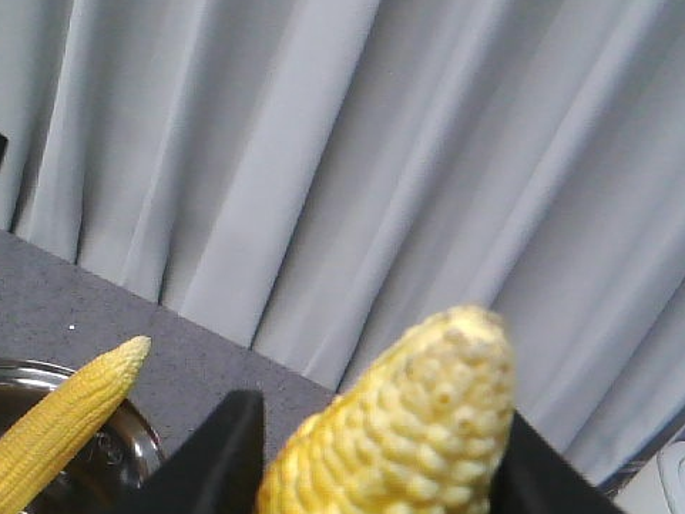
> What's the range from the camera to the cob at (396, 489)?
90 mm
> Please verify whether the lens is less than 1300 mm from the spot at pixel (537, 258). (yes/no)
Yes
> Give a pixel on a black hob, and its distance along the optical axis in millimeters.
Not in this picture
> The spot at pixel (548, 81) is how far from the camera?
682 mm
